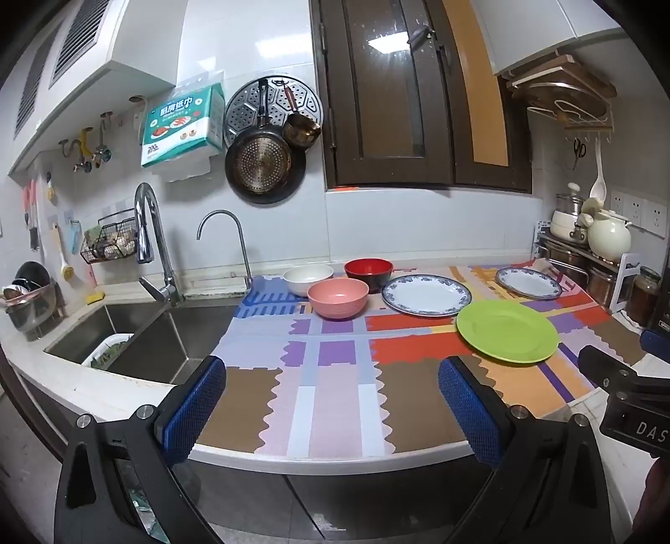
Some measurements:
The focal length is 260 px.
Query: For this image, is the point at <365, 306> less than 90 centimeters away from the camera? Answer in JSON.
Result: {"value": true}
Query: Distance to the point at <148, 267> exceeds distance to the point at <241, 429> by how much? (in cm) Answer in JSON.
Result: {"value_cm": 47.1}
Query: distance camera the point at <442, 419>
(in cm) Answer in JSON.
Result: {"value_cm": 26.4}
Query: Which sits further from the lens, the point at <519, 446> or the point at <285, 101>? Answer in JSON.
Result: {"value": "point at <285, 101>"}
